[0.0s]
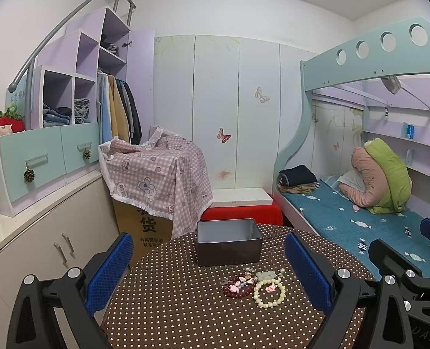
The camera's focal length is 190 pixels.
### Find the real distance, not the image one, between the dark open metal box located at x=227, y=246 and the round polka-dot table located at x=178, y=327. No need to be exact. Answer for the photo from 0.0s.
0.2 m

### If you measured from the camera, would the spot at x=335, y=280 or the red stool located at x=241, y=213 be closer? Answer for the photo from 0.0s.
The spot at x=335, y=280

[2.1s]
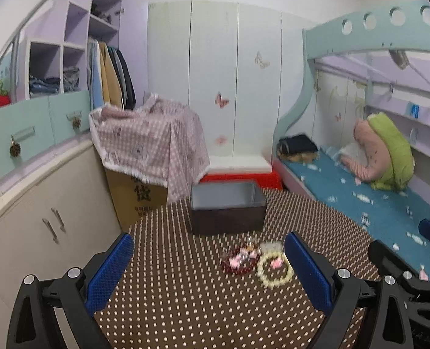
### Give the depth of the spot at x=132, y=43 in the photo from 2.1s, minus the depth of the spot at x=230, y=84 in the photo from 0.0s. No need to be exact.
-0.4 m

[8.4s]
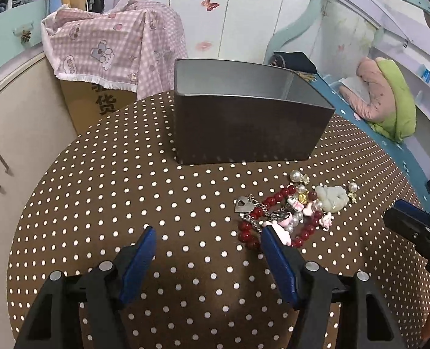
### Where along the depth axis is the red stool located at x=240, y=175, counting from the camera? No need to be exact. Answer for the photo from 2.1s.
1.5 m

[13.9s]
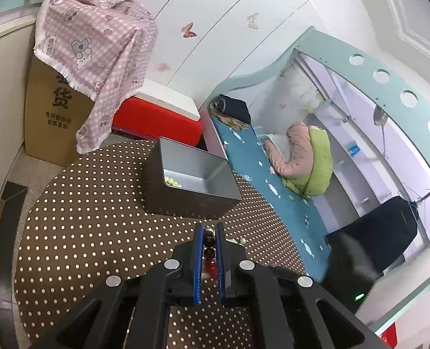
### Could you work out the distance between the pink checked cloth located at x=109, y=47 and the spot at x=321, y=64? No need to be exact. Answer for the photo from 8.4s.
1.7 m

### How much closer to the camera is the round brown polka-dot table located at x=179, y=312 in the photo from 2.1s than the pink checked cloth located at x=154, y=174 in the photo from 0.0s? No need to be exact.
0.7 m

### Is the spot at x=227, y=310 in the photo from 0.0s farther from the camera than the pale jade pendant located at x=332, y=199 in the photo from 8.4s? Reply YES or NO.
YES

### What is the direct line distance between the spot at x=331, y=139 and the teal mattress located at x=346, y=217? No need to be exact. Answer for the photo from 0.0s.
1.0 m

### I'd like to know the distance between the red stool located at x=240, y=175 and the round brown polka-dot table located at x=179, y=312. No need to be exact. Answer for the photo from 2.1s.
1.3 m

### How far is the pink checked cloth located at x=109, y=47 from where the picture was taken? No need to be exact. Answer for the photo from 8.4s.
0.5 m

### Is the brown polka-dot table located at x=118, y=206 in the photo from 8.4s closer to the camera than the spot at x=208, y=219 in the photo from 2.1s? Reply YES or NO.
YES

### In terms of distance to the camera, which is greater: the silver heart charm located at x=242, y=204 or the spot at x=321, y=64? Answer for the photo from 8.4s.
The spot at x=321, y=64

